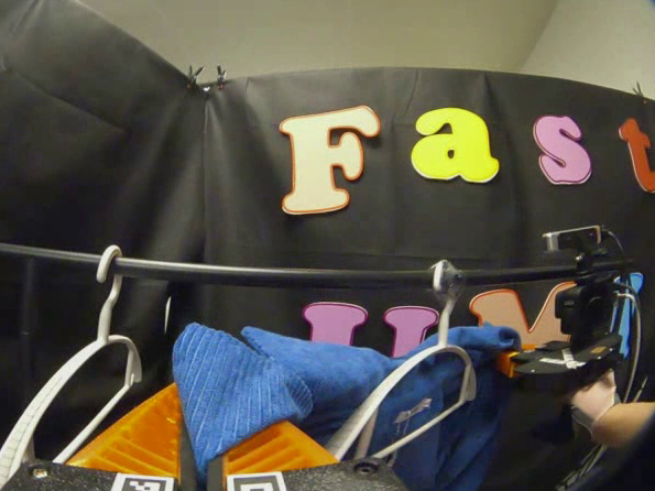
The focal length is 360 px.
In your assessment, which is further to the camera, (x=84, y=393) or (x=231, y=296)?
(x=231, y=296)

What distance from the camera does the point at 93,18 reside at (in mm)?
531

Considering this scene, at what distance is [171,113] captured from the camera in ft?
2.80

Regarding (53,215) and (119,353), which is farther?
(119,353)

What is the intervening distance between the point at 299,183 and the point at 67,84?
0.62 m

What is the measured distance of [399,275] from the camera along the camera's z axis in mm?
306

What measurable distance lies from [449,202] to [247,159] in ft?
1.87

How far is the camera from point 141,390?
683 millimetres

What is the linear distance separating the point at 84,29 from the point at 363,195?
81.5cm

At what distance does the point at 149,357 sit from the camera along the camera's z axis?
2.379ft

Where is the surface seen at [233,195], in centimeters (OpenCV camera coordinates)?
(-25.5, -15.7, 93.4)

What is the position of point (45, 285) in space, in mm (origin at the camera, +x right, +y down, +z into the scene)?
(-458, 90, 445)

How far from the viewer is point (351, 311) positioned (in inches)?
31.33

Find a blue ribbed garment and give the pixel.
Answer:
(316,377)

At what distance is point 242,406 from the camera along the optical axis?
10.7cm

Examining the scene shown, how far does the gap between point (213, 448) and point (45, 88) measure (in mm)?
697

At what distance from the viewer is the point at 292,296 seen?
2.746ft

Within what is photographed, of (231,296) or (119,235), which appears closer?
(119,235)

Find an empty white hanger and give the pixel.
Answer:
[57, 399]

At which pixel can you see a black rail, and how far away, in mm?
[269, 272], 272 mm
